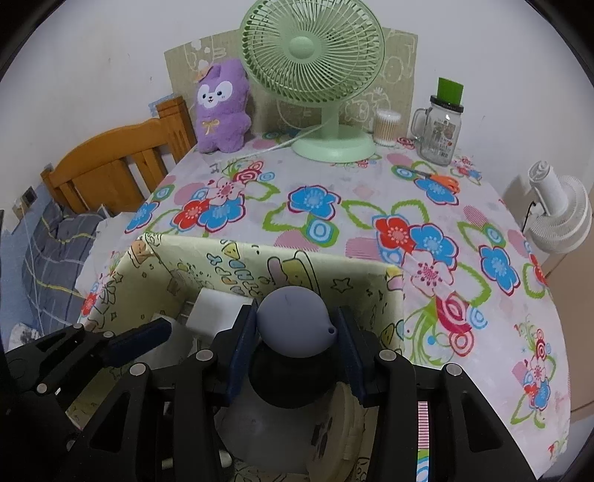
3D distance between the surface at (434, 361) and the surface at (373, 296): 0.110 metres.
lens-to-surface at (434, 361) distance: 0.165 metres.
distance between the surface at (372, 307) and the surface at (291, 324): 0.057 metres.
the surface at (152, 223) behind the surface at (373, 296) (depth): 0.180 metres.
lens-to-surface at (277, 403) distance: 0.112 metres.
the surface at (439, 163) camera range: 0.375 metres.
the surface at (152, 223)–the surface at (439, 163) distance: 0.550 metres.
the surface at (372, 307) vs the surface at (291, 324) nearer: The surface at (291, 324).
